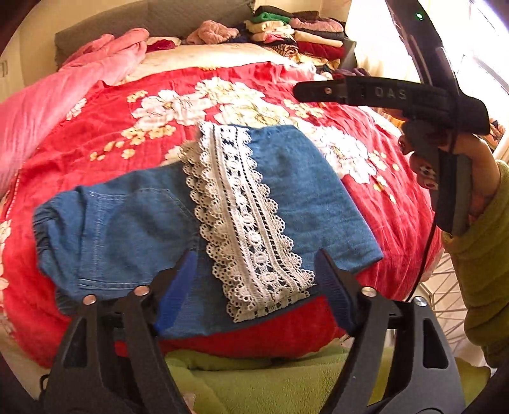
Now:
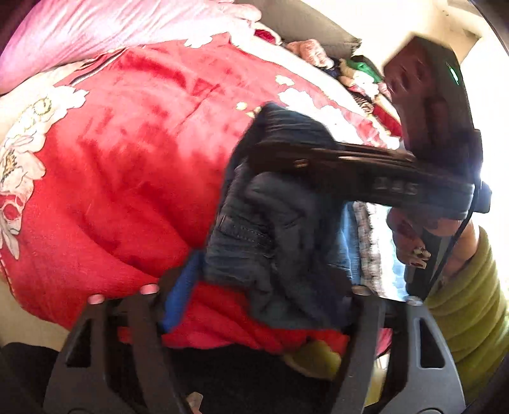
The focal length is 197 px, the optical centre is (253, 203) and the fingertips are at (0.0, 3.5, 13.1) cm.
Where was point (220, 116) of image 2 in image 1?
[75, 180]
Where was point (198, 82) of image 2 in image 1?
[64, 159]
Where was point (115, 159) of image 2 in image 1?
[27, 257]
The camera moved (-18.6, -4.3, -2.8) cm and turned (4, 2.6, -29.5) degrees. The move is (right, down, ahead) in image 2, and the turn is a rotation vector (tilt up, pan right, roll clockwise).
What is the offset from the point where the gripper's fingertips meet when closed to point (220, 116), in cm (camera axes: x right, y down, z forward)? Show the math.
In image 1: (75, 180)
Lens distortion: too large to triangulate
Depth ≈ 22.4 cm
Right of the camera ≈ -4.1 cm
Down from the camera ≈ -10.8 cm
Offset = (right, down, depth) - fingertips = (-4.1, -10.8, 22.4) - (0.0, 3.5, 13.1) = (-4.1, -14.3, 9.3) cm
Between the fingers? no
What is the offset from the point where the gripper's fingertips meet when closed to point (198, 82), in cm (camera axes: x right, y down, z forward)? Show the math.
In image 1: (64, 159)
Lens distortion: too large to triangulate
Depth ≈ 24.2 cm
Right of the camera ≈ -8.3 cm
Down from the camera ≈ -17.8 cm
Offset = (right, down, depth) - fingertips = (-8.3, -17.8, 24.2) - (0.0, 3.5, 13.1) = (-8.3, -21.3, 11.1) cm
Between the fingers? no
